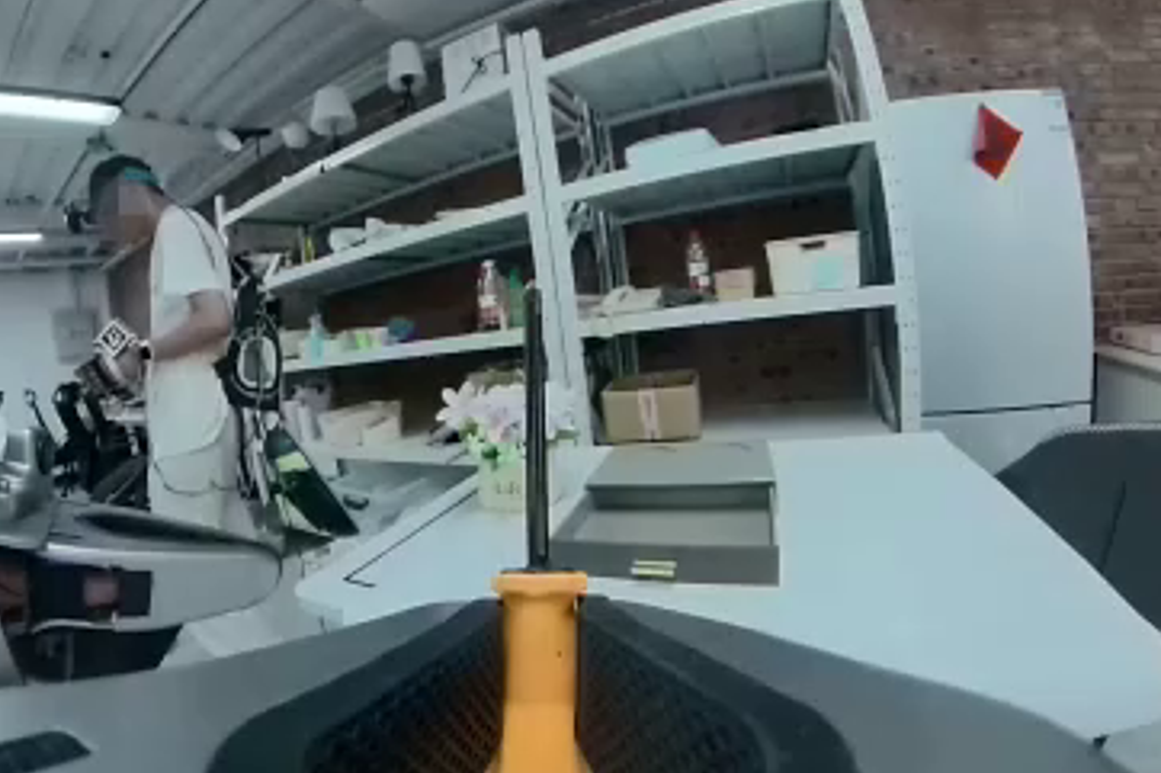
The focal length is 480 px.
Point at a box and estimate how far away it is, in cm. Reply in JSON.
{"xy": [659, 402], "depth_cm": 140.1}
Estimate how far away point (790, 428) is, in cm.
144.0
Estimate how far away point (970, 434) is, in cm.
106.3
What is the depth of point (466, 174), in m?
2.299
